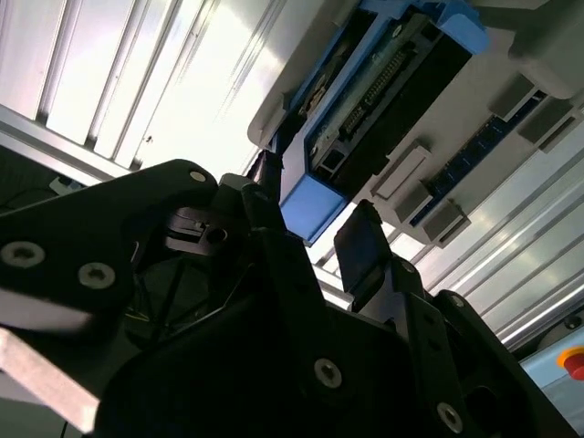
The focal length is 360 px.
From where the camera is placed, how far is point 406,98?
0.427 ft

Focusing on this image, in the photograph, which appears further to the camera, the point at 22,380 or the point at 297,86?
the point at 297,86

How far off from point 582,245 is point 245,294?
405mm

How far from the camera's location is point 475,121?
0.935 ft

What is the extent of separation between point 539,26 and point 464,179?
19.3cm

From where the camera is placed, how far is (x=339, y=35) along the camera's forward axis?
228 mm

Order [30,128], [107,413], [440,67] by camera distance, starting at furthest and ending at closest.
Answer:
[30,128]
[440,67]
[107,413]

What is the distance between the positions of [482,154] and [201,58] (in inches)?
8.84

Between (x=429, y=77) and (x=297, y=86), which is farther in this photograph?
(x=297, y=86)

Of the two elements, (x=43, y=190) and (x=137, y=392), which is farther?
(x=43, y=190)

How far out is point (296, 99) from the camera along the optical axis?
0.837 feet

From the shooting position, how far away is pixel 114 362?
63 mm

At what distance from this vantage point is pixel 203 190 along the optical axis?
4.11 inches

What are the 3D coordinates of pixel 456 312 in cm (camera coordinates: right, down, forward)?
(5.3, 3.0, 11.4)

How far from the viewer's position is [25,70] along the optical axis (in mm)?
273

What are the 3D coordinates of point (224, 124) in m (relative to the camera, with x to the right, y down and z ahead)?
(-0.054, -0.075, 0.295)

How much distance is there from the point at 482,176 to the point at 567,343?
0.224 metres

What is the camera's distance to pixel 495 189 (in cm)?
32.5

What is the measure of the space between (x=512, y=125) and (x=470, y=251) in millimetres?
148

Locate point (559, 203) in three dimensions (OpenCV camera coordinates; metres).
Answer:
(0.251, -0.012, 0.334)

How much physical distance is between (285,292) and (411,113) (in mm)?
90

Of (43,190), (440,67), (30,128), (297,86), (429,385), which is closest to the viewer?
(429,385)

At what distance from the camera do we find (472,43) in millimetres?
112
